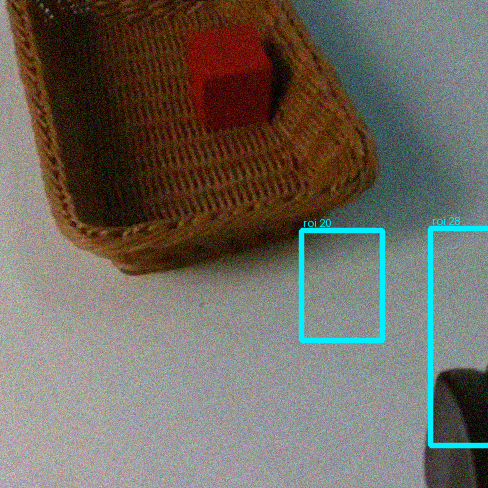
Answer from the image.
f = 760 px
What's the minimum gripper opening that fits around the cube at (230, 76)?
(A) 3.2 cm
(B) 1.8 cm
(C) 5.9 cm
C
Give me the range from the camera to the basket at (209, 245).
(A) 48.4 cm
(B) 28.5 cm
A
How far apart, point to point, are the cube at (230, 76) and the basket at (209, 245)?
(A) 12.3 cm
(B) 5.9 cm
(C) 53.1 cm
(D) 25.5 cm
A
